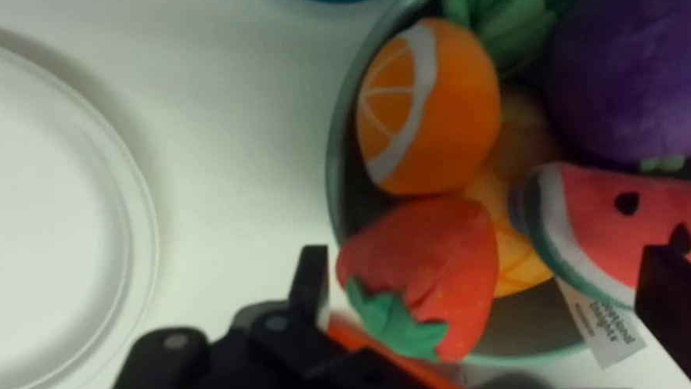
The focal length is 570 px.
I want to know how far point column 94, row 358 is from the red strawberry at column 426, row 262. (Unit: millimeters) As the crow flies, point column 94, row 358 to the red strawberry at column 426, row 262 is 194 mm.
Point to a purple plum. column 653, row 62
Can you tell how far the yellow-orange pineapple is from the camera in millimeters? By my estimate, the yellow-orange pineapple is 205 mm from the camera.
